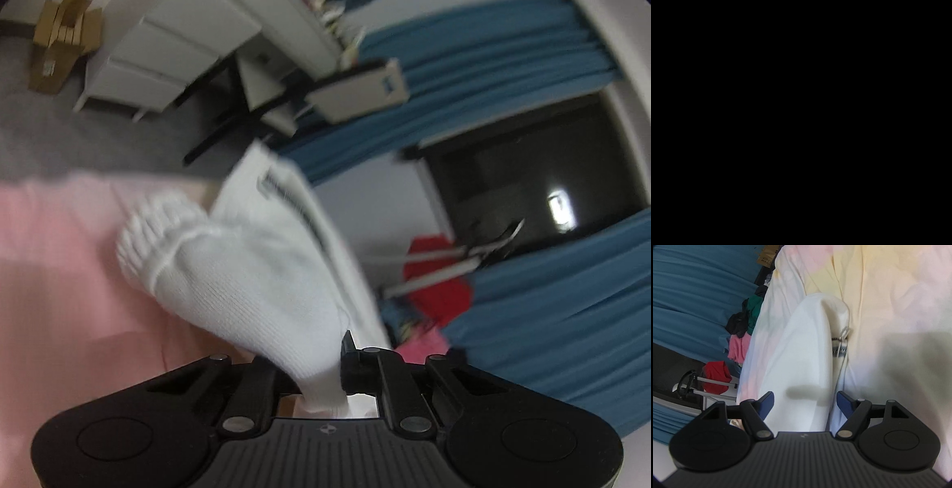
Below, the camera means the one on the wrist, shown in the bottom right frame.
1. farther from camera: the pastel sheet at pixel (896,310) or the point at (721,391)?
The point at (721,391).
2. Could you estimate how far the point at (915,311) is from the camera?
0.115 metres.
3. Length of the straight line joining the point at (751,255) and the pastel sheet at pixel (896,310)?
1.744 metres.
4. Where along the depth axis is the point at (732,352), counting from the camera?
1.218 metres.
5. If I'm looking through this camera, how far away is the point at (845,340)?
0.176 metres.
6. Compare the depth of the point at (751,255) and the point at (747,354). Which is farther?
The point at (751,255).
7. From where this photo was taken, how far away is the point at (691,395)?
1.349 metres.
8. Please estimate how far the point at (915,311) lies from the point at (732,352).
1.381 metres.
